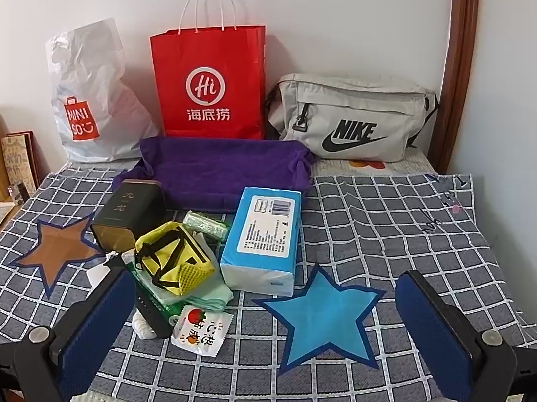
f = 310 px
Query: I'm about to grab the grey Nike waist bag. How wide is it?
Result: I'd put it at 0.178m.
Query: Could you tell me the width of the blue tissue pack?
Result: About 0.092m across.
Query: Depth reading at the blue felt star at (x=324, y=316)?
Result: Maybe 0.347m.
Query: From the camera's point of view, which is nearer: the grey Nike waist bag or the blue tissue pack?
Result: It's the blue tissue pack.
